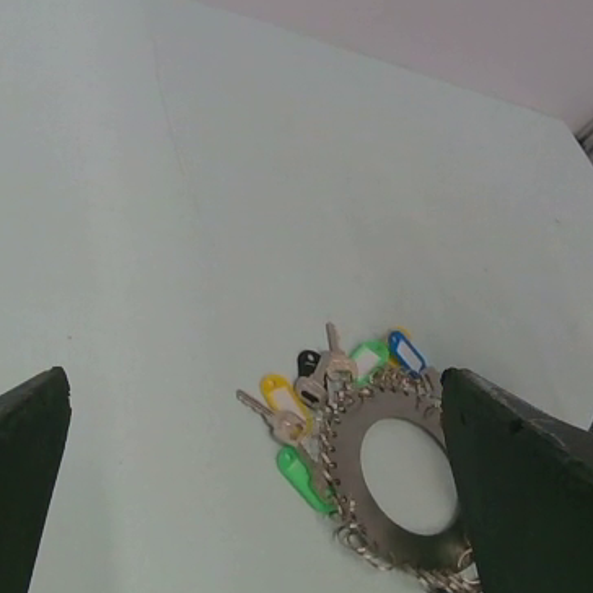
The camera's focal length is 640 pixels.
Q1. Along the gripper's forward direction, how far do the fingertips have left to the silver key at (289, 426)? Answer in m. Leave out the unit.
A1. 0.130

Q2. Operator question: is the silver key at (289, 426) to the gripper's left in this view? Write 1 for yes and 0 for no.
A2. 0

